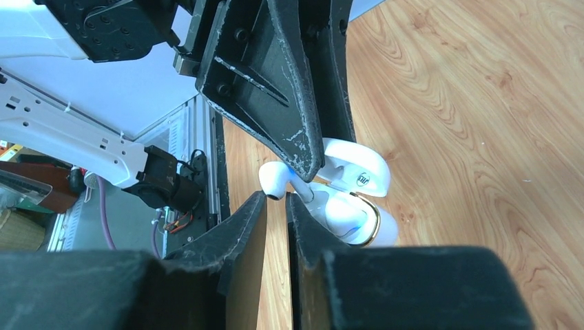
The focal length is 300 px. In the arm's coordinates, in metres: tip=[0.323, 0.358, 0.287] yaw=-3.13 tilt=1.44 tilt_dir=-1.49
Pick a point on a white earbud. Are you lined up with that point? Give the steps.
White earbud: pixel (276, 174)
Going straight down, the gripper lands at: (389, 281)
Error right in the picture ≈ 0.008 m (as if seen from straight overhead; perspective puts the point's pixel left of the landing spot)
Error up in the picture ≈ 0.005 m
Picture right, in the arm's axes = (cos(yaw), sin(yaw)) = (cos(-3.13), sin(-3.13)) = (-1.000, -0.012)
Picture up, in the arm's axes = (-sin(yaw), cos(yaw)) = (0.012, -1.000)
Move = error right × picture right + error up × picture up = 0.008 × (-1.000, -0.012) + 0.005 × (0.012, -1.000) = (-0.008, -0.005) m
Goal = tip + move = (0.323, 0.358) + (-0.008, -0.005) = (0.315, 0.353) m
Length of the move = √((-0.008)² + (-0.005)²) = 0.009 m
Lined up (within 0.02 m)? 0.009 < 0.02, so yes
